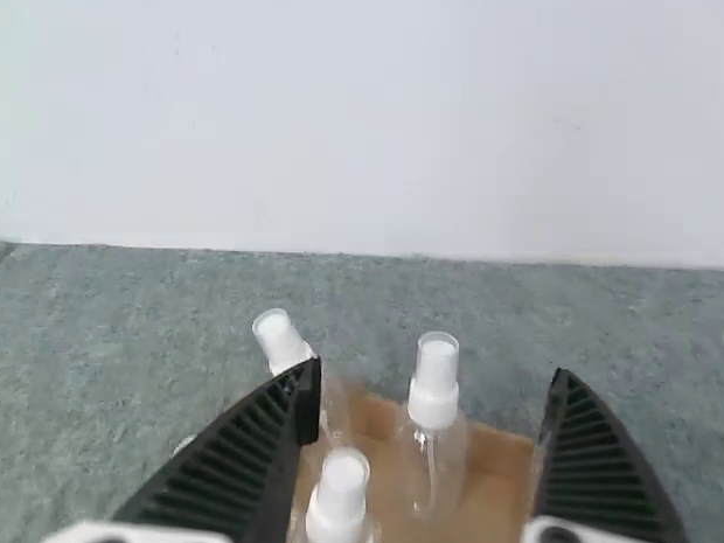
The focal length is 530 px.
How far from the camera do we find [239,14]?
0.421 meters

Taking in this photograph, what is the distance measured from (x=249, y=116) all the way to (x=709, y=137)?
1.340ft

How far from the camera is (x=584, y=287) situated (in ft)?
1.685

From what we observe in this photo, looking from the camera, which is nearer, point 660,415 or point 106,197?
point 660,415

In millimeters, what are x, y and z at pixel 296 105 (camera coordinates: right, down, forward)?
(-60, -152, 483)

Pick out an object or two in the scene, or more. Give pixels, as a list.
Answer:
- spray tops (340, 480)

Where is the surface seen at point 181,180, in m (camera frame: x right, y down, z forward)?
(-0.193, -0.097, 0.569)

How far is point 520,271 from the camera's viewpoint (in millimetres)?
540

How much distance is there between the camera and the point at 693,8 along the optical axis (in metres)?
0.375

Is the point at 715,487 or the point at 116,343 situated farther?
the point at 116,343

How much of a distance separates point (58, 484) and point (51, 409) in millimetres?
76

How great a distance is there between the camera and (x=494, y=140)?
0.483 m

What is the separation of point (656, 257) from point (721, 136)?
140mm

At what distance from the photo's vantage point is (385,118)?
1.573 feet

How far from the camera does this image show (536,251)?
566 mm

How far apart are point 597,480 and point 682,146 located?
0.466 m

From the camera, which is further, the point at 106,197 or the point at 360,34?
the point at 106,197

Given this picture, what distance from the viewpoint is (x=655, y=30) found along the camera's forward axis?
391 millimetres
